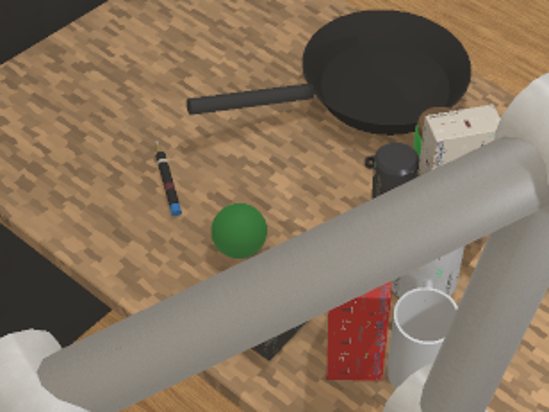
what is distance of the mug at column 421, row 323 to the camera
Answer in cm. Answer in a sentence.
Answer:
From the lens, the mug at column 421, row 323 is about 109.5cm away.
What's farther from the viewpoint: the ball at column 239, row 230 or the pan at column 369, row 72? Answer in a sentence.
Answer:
Of the ball at column 239, row 230 and the pan at column 369, row 72, the more remote from the camera is the pan.
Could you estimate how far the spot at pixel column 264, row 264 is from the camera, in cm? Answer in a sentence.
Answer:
The distance between the lens and the spot at pixel column 264, row 264 is 72.9cm.
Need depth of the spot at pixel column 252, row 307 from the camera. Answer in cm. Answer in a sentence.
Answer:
From the lens, the spot at pixel column 252, row 307 is about 72.3cm away.
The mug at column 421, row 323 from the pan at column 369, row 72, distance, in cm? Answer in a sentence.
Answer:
The real-world distance between the mug at column 421, row 323 and the pan at column 369, row 72 is approximately 46.1cm.
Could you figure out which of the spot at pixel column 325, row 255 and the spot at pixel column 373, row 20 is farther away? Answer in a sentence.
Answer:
In this photo, of the spot at pixel column 325, row 255 and the spot at pixel column 373, row 20, the more distant one is the spot at pixel column 373, row 20.
